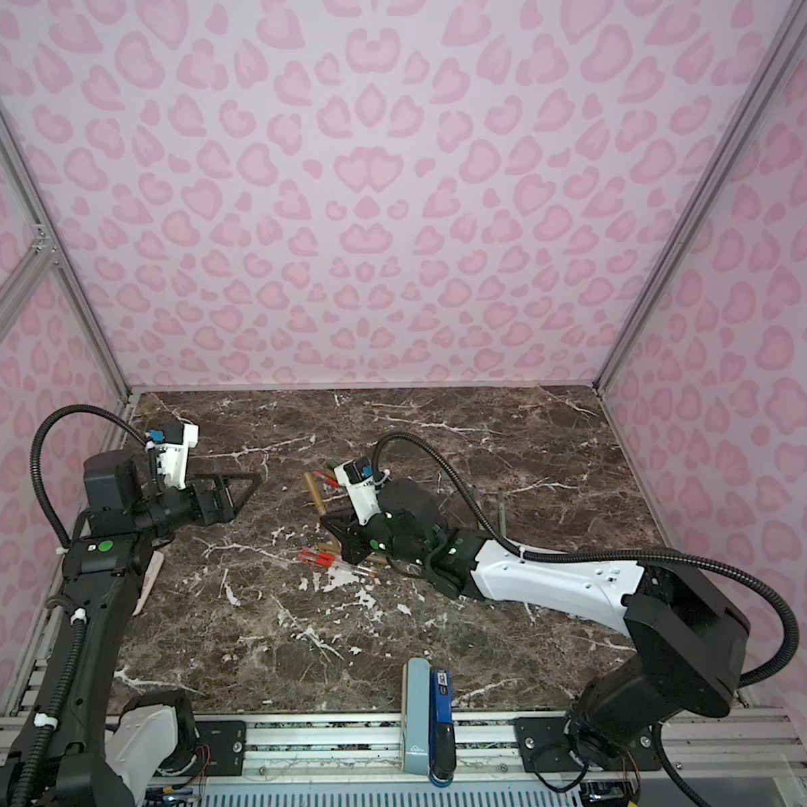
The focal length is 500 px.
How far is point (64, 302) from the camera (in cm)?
103.5
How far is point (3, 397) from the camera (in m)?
0.862
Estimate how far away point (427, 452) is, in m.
0.596
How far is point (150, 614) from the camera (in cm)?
88.5
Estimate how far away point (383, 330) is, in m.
1.152
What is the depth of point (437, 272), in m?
1.038
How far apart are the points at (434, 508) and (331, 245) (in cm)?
60.1
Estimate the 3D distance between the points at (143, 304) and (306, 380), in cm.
41.0
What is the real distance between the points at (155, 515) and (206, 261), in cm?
58.5
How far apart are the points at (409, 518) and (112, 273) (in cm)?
80.1
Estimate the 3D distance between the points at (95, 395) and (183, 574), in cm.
50.4
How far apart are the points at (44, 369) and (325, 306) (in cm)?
57.6
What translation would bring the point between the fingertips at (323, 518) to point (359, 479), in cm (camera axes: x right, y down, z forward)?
5.4, -7.5, -10.5
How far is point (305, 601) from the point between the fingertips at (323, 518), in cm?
18.4
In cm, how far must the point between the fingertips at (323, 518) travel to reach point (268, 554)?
19.9
